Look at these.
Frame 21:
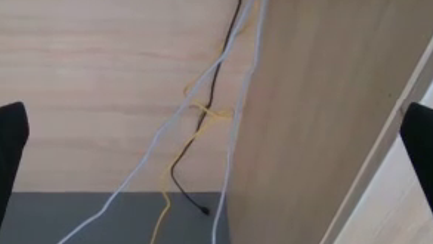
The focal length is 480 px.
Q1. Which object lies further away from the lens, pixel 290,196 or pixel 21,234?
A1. pixel 21,234

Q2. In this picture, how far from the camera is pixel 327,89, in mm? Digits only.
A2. 598

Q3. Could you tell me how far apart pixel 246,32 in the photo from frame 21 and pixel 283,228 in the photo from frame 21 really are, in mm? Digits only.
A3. 370

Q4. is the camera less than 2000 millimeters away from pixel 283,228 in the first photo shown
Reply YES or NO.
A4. YES

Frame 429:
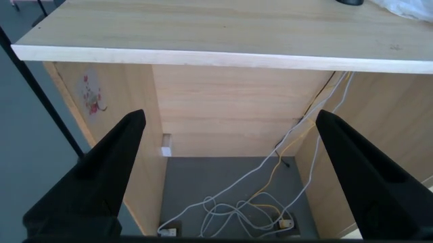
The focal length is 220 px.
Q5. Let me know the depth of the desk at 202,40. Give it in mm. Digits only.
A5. 246

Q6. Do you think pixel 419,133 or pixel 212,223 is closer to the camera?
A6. pixel 419,133

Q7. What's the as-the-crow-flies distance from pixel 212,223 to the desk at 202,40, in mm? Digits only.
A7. 982

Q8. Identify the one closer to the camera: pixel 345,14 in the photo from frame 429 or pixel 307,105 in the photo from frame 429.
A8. pixel 345,14 in the photo from frame 429

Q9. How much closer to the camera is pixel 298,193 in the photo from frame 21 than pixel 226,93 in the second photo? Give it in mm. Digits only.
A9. 247

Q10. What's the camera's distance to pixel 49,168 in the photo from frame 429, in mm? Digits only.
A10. 1170

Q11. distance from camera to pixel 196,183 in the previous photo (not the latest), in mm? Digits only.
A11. 1265

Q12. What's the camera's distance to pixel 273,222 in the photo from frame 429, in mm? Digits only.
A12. 1083

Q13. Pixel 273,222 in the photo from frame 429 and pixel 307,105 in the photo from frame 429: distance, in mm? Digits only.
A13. 569

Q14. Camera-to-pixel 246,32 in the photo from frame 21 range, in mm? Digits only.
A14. 931

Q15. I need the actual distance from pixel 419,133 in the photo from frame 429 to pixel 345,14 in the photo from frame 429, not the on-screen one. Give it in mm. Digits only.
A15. 457

